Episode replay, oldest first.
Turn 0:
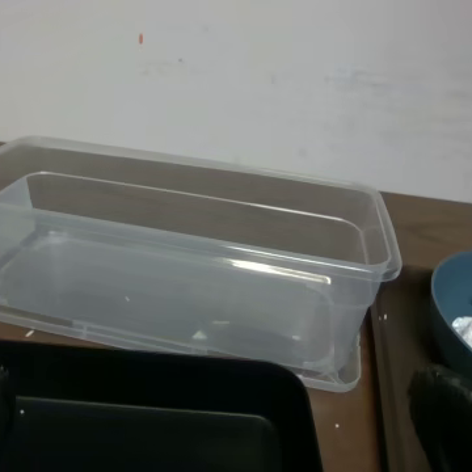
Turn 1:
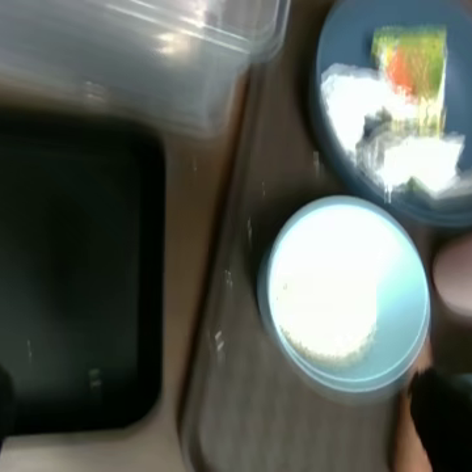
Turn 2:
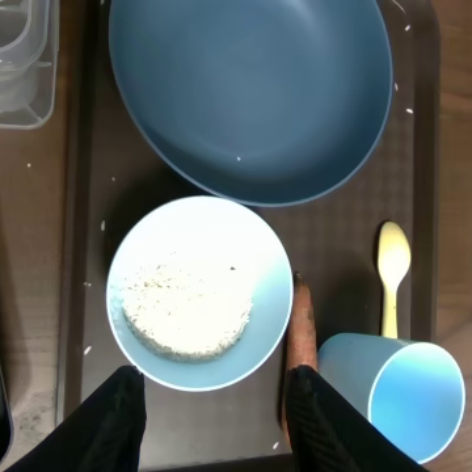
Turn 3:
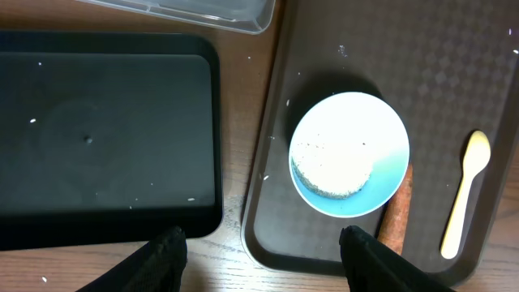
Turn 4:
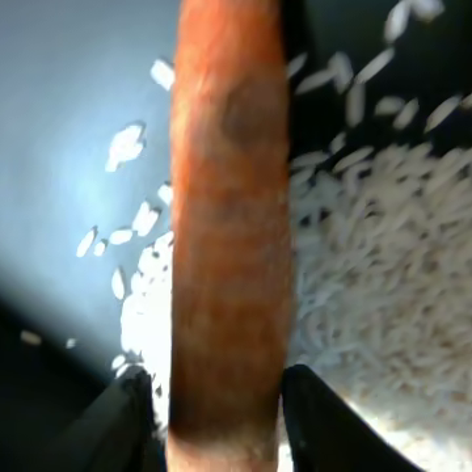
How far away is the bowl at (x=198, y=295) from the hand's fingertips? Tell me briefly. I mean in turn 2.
approx 8.0 in
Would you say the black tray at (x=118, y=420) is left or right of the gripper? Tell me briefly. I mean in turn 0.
Left, that's it.
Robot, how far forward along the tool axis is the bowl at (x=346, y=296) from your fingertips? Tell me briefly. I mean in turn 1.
7.5 in from the fingertips.
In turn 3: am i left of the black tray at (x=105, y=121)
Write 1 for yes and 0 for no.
0
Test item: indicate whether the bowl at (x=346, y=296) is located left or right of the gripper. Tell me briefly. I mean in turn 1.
Going by the photo, right.
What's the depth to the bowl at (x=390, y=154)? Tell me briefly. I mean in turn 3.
It's about 10.7 in away.
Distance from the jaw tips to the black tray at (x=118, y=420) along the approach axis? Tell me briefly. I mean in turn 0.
About 4.5 in.
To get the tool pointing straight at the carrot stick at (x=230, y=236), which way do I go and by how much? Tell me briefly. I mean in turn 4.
0.2 in right and 1.6 in up should do it.
